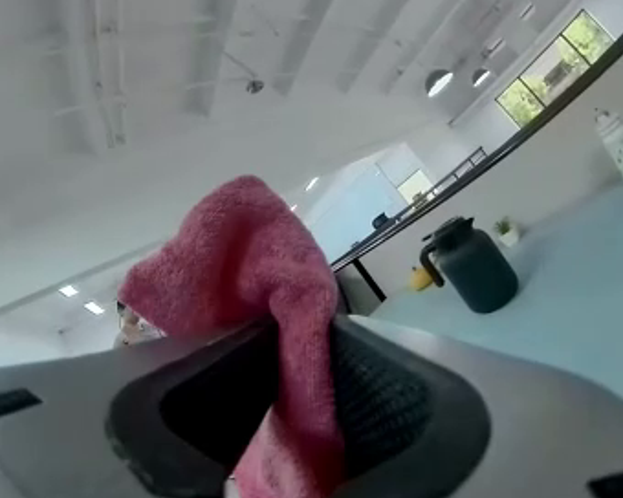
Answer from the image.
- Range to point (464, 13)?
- Roughly 3742 millimeters.
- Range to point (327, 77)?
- Roughly 4112 millimeters.
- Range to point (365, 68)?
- Roughly 4142 millimeters.
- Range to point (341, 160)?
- Roughly 4181 millimeters.
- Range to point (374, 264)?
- Roughly 1356 millimeters.
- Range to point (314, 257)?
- Roughly 108 millimeters.
